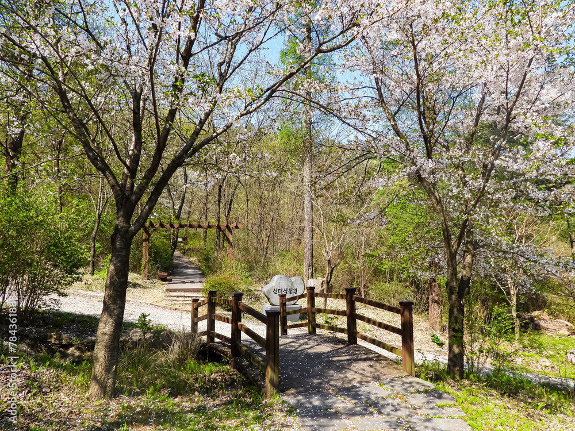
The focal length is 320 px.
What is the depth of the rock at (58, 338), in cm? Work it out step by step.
Edge pixels: (47, 337), (71, 339)
Real span ≈ 38.6 cm
Apparent span = √((71 - 47)² + (339 - 337)²) = 24 px
Distance from the camera = focal length × real span / apparent span = 320 × 38.6 / 24 = 514.7 cm
